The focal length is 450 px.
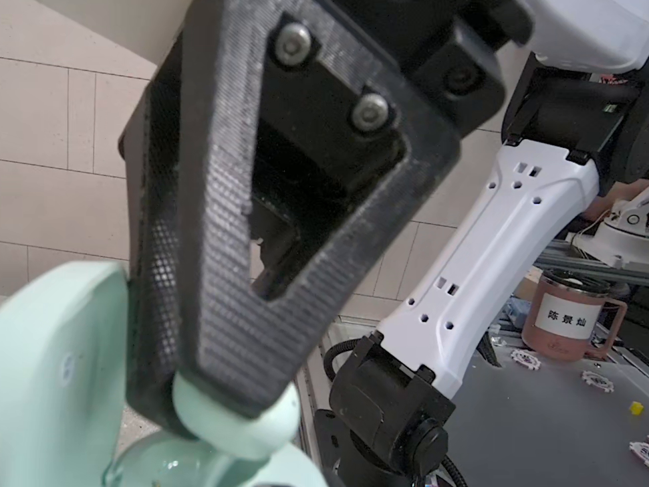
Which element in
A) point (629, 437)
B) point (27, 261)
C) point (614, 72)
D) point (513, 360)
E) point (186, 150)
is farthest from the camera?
point (513, 360)

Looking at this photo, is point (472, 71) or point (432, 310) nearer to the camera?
point (472, 71)

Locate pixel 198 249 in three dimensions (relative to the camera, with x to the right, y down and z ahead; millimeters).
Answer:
(-20, 1, 68)

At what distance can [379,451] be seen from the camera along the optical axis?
375mm

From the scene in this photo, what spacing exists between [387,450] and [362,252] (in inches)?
12.48

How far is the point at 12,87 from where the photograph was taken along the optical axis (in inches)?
20.41

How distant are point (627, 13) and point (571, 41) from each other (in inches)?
1.47

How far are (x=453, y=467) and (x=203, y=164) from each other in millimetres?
494

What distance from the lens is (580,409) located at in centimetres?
69.1

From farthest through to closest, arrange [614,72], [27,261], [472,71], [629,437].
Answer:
[629,437], [27,261], [614,72], [472,71]

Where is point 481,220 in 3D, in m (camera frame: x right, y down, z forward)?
(0.117, -0.017, 0.396)

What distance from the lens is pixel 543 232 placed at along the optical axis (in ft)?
1.277

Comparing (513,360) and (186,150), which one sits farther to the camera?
(513,360)

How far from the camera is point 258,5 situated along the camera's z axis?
0.086 metres

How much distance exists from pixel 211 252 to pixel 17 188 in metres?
0.664

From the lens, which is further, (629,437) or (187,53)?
(629,437)

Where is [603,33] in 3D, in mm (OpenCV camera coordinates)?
(165, -122, 323)

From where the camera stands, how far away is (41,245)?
61.1cm

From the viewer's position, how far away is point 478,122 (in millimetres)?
116

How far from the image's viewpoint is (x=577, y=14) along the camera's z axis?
0.300 meters

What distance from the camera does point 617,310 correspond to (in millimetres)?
816

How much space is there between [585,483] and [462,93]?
58.1 cm

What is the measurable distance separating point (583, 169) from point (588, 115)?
3.9cm
